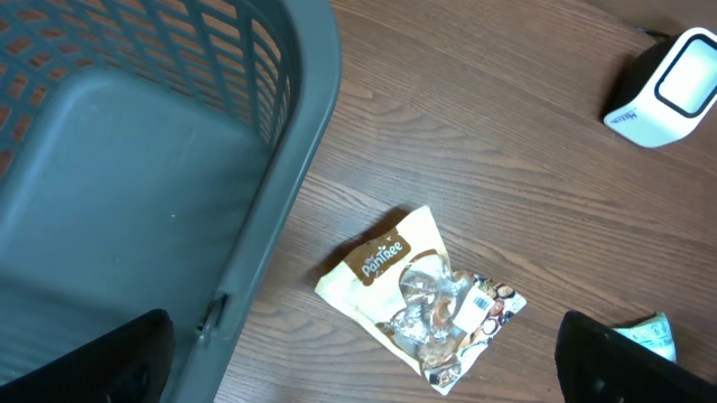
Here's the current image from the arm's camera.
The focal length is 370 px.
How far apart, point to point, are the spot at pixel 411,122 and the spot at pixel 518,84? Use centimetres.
16.1 centimetres.

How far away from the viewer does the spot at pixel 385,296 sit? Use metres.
0.409 metres.

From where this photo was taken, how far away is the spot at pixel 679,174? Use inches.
20.5 inches.

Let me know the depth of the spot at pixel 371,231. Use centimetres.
44.1 centimetres.

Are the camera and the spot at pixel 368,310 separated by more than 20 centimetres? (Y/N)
Y.

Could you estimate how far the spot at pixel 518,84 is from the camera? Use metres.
0.486 metres.

